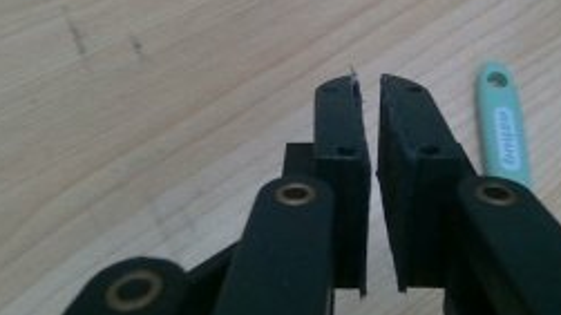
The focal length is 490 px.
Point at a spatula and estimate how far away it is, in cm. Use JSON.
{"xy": [501, 123], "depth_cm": 17.3}
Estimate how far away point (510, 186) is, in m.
0.074
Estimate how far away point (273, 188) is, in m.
0.074
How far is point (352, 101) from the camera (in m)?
0.095
